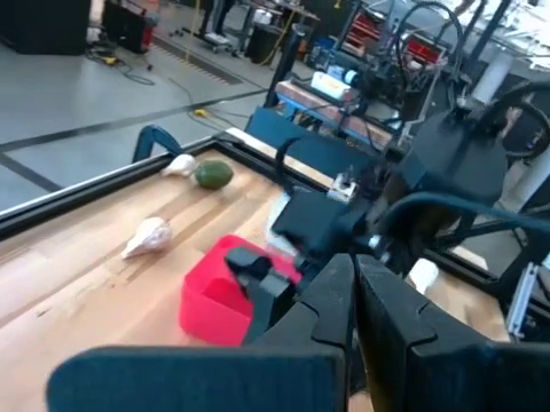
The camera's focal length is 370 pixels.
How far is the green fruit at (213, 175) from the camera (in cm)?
66.4
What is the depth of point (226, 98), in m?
4.102
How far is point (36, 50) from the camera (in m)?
3.020
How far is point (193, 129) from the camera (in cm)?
305.8
